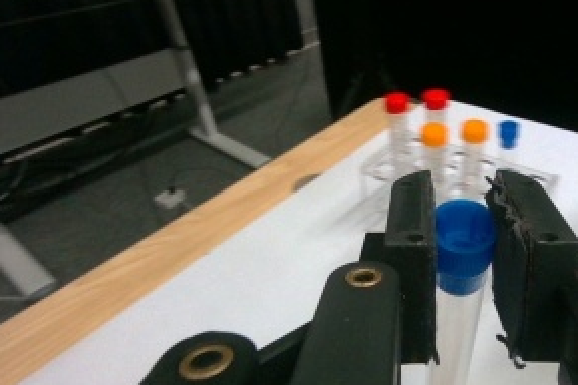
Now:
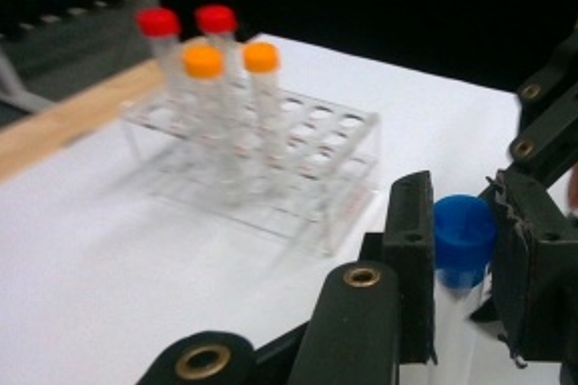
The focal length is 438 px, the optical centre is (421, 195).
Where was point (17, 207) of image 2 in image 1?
[277, 232]
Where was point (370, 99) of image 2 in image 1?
[530, 156]
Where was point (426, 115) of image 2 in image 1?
out of view
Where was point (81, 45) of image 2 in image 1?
[256, 94]
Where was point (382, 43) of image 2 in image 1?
[519, 97]
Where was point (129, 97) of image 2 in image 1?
[333, 148]
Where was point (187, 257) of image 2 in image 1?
hidden
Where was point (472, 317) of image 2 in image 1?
moved
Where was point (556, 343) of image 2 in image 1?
on the gripper
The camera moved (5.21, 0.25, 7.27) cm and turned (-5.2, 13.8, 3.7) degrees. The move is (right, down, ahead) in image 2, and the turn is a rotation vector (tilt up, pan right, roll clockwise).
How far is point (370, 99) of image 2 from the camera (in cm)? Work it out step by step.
Match in image 1: (530, 156)
Lens distortion: small
Corrected for the turn = (530, 156) rotated by (5.2, -13.8, -3.7) degrees = (419, 114)
Shift in x = 419 - 370 = 49 px
Pixels from centre = 419 - 421 = -2 px
Depth = (focal length * move right - pixels from centre * move ahead) / shift = (438 * 5.21 - (-2) * 7.27) / 49 = (2281.98 - (-14.54)) / 49 = 2296.52 / 49 = 46.9 cm
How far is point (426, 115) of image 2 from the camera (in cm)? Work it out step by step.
Match in image 1: out of view, so can't triangulate
Depth ≈ 45.0 cm
